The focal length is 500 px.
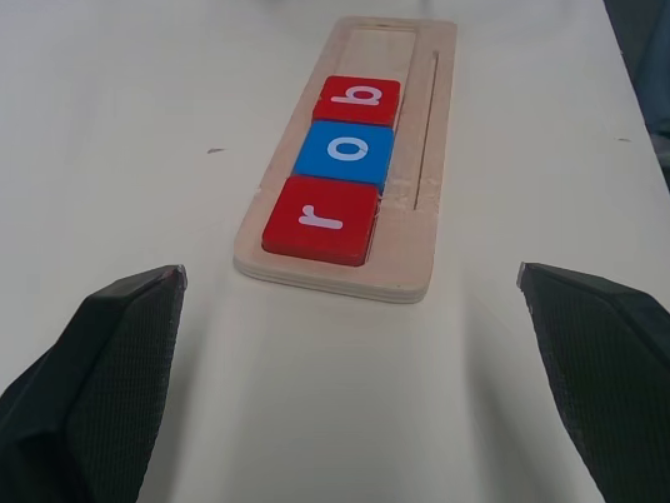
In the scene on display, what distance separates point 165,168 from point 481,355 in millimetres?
130

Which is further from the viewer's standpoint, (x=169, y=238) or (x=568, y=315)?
(x=169, y=238)

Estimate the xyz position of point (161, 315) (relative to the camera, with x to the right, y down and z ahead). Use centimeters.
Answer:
(-3.1, 1.2, 8.9)

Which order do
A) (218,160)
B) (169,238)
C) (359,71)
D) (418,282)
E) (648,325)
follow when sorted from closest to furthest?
(648,325) → (418,282) → (169,238) → (218,160) → (359,71)

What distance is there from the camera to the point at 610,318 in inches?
3.03

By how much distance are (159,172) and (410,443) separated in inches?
5.14

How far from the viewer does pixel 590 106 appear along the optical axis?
0.663 feet

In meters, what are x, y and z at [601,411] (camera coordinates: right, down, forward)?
(0.042, 0.025, 0.079)

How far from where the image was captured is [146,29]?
26.0 centimetres

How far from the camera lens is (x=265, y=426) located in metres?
0.122

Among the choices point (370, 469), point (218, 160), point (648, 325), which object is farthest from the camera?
point (218, 160)

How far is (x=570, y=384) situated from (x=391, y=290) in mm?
59

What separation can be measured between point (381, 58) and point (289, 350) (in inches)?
5.91

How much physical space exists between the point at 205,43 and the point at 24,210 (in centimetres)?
12.7

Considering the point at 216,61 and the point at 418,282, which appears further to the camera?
the point at 216,61

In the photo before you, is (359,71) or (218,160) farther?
(359,71)

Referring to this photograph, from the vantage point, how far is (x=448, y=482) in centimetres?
11.3

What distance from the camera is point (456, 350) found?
134 mm

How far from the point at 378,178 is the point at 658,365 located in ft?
0.344

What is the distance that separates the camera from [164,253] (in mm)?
158

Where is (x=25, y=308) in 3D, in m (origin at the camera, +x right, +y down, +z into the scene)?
(-0.094, 0.017, 0.146)

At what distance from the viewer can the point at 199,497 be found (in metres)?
0.112

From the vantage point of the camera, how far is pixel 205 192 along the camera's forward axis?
6.94 inches
